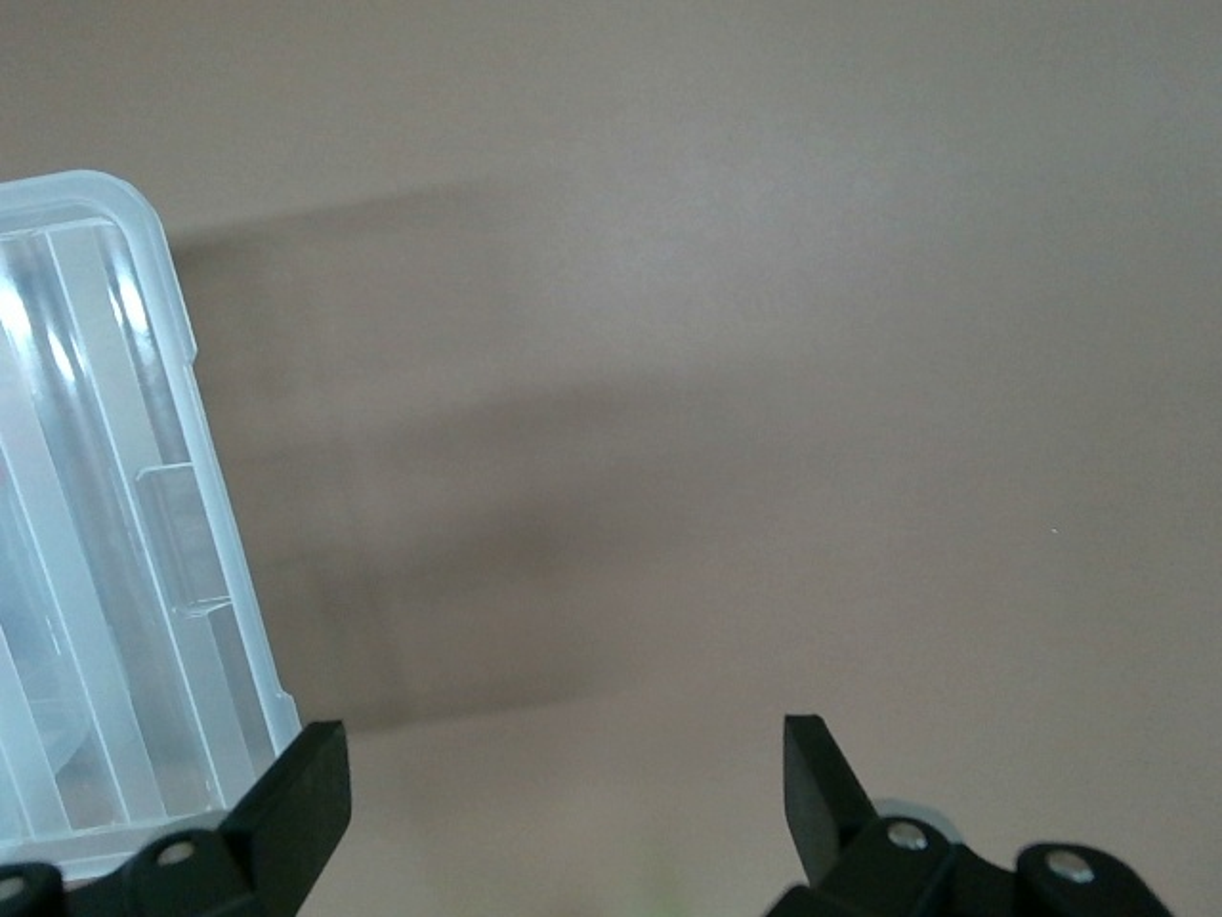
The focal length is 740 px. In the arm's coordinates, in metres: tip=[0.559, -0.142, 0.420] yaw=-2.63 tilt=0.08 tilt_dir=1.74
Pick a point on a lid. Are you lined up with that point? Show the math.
Lid: at (146, 711)
Spot straight below the gripper: (610, 437)
Gap right in the image: about -0.273 m
Gap up in the image: about -0.133 m
Image right, in the arm's axes = (cos(yaw), sin(yaw)) = (cos(-2.63), sin(-2.63)) = (-0.872, -0.490)
Image up, in the arm's axes = (-sin(yaw), cos(yaw)) = (0.490, -0.872)
Move = gap right * image right + gap up * image up = -0.273 * (-0.872, -0.490) + (-0.133) * (0.490, -0.872) = (0.173, 0.250) m
New position = tip + move = (0.559, -0.142) + (0.173, 0.250) = (0.732, 0.108) m
Length of the move = sqrt(0.173^2 + 0.250^2) = 0.304 m
Lined up (within 0.02 m)? 0.304 >= 0.02, so no
